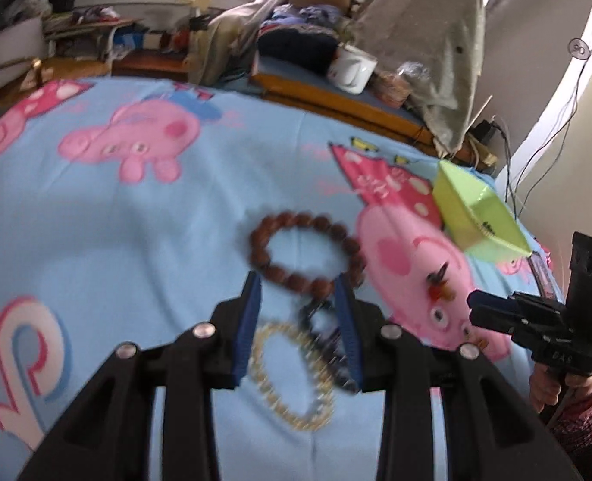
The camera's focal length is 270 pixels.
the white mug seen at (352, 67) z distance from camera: 16.3in
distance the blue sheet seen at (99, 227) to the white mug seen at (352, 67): 18.9in
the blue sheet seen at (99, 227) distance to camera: 6.3in
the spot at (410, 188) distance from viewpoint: 14.3in
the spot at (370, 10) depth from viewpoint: 25.4in
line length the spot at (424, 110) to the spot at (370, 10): 20.6in
